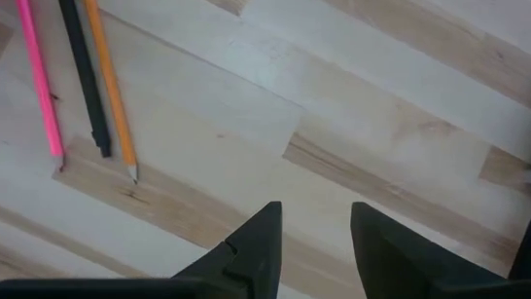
If this photo were rotated 180 degrees, which would then sit nearer the top edge, the black pen at <88, 89> or the orange pencil at <123, 134>?
a. the orange pencil
b. the black pen
a. the orange pencil
If the wrist camera were remounted upside down, on which side of the orange pencil at <123, 134> would the gripper show up in its photos, right or left?
a. left
b. right
a. left
If a plan requires the black pen at <88, 89> to be right of the gripper in the camera view, is that requirement met?
a. yes
b. no
b. no
